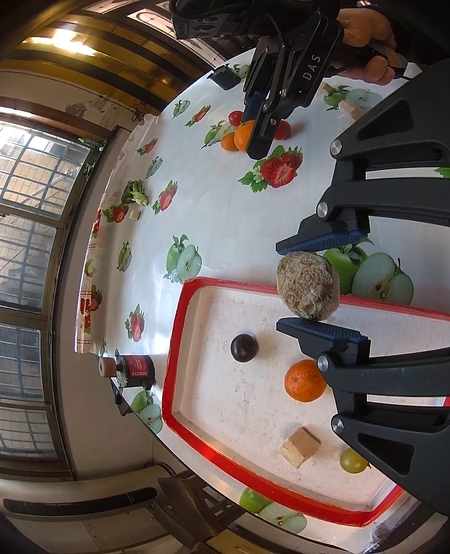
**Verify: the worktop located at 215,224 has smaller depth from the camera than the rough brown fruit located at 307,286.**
No

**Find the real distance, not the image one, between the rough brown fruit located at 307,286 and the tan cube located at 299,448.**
14.5 cm

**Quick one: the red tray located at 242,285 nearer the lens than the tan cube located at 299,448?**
No

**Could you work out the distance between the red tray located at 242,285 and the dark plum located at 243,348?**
6.1 cm

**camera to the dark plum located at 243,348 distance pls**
20.0 cm

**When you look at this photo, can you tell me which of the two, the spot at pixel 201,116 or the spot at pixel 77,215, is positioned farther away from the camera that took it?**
The spot at pixel 77,215

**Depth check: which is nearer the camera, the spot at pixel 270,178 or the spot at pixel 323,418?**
The spot at pixel 323,418

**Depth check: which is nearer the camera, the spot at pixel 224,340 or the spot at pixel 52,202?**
The spot at pixel 224,340

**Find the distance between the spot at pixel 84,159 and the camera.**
107.0 cm

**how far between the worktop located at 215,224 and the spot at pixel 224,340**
15.8 cm

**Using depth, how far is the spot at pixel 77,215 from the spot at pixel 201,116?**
103.6 cm

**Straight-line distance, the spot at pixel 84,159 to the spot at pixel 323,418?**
178.3 cm

